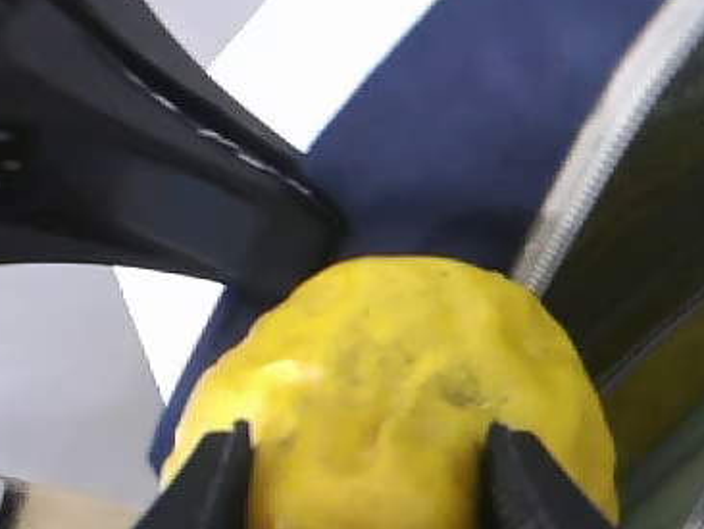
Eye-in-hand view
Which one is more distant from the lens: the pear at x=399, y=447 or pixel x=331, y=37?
Pixel x=331, y=37.
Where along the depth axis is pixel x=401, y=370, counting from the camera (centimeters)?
12 centimeters.
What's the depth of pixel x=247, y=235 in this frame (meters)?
0.19 meters.
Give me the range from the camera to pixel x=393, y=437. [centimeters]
11 centimeters.
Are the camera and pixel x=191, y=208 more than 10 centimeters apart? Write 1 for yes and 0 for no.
1
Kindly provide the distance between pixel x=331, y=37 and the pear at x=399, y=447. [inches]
19 inches.
